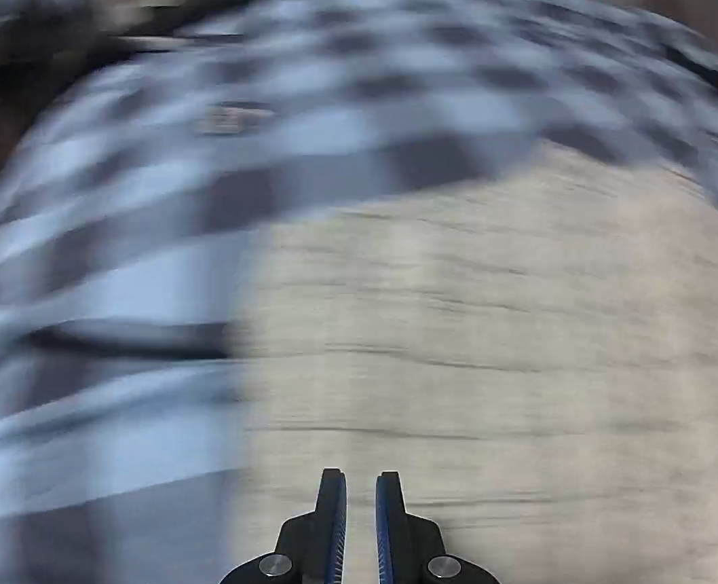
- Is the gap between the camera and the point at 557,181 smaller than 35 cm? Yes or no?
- yes
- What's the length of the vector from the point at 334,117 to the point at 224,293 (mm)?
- Straight line: 204 mm.
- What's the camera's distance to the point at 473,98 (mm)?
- It's about 370 mm away.
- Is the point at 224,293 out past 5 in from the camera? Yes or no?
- yes
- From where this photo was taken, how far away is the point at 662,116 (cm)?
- I'd say 37.9 cm.
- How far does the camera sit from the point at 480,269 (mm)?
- Close to 226 mm.
